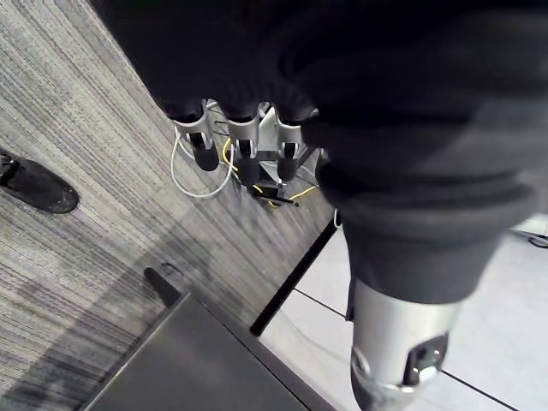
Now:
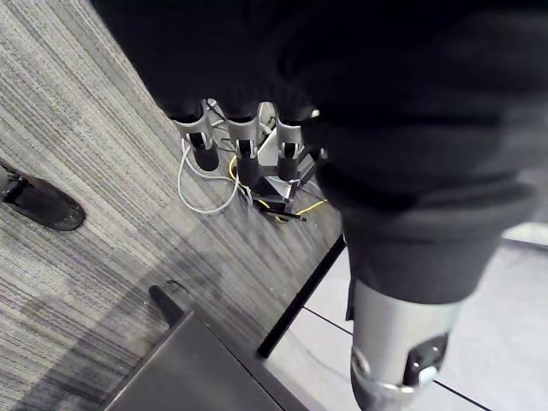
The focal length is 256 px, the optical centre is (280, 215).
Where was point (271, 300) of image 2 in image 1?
[263, 281]
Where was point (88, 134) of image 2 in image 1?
[79, 115]
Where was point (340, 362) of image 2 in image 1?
[329, 341]
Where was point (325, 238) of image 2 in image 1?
[316, 223]
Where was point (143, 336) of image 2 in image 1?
[139, 317]
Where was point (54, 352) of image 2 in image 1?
[52, 332]
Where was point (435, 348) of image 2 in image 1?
on the gripper
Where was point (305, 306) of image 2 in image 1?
[296, 288]
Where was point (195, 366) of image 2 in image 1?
[194, 343]
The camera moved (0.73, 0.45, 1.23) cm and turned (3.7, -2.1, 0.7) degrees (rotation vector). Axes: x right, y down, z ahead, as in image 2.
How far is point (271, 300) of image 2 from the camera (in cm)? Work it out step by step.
In image 1: (263, 281)
Lens distortion: small
Corrected for the turn = (263, 281) rotated by (-3.7, 2.1, -0.7) degrees = (273, 299)
Disparity in x = 273 - 271 = 2 px, too small to triangulate
Estimated depth ≈ 83.5 cm
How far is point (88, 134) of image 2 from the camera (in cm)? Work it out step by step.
In image 1: (79, 115)
Lens distortion: small
Corrected for the turn = (79, 115) rotated by (-3.7, 2.1, -0.7) degrees = (97, 138)
Disparity in x = 97 - 88 = 9 px, too small to triangulate
Estimated depth ≈ 50.2 cm
